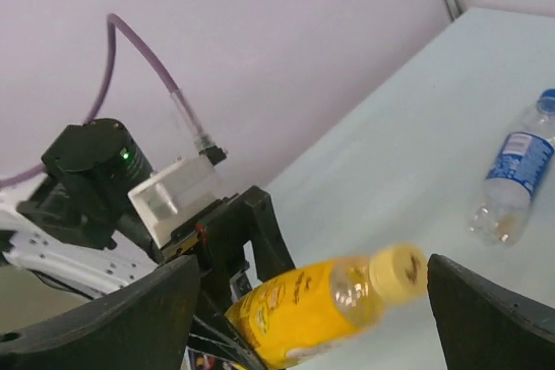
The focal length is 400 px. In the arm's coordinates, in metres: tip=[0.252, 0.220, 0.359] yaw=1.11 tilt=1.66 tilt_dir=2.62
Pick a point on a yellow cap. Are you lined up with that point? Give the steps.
Yellow cap: pixel (397, 269)
Going straight down, the gripper lands: below the image
Gap right in the image ≈ 0.011 m
Gap up in the image ≈ 0.041 m
Image right, in the arm's axes = (cos(yaw), sin(yaw)) = (cos(1.11), sin(1.11)) = (0.445, 0.896)
Image up, in the arm's axes = (-sin(yaw), cos(yaw)) = (-0.896, 0.445)
Move = gap right · image right + gap up · image up = 0.011 · (0.445, 0.896) + 0.041 · (-0.896, 0.445) = (-0.032, 0.028) m
Goal = tip + move = (0.252, 0.220) + (-0.032, 0.028) = (0.220, 0.248) m
Length of the move = √((-0.032)² + 0.028²) = 0.043 m
Lined up (within 0.02 m)? 0.043 ≥ 0.02, so no
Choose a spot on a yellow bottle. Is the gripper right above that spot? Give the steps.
Yellow bottle: pixel (301, 313)
Going straight down, the gripper lands: below the image
Gap right in the image ≈ -0.060 m
Gap up in the image ≈ 0.043 m
Image right, in the arm's axes = (cos(yaw), sin(yaw)) = (cos(1.11), sin(1.11)) = (0.445, 0.896)
Image up, in the arm's axes = (-sin(yaw), cos(yaw)) = (-0.896, 0.445)
Move = gap right · image right + gap up · image up = -0.060 · (0.445, 0.896) + 0.043 · (-0.896, 0.445) = (-0.065, -0.035) m
Goal = tip + move = (0.252, 0.220) + (-0.065, -0.035) = (0.187, 0.185) m
Length of the move = √((-0.065)² + (-0.035)²) = 0.074 m
Lined up (within 0.02 m)? 0.074 ≥ 0.02, so no
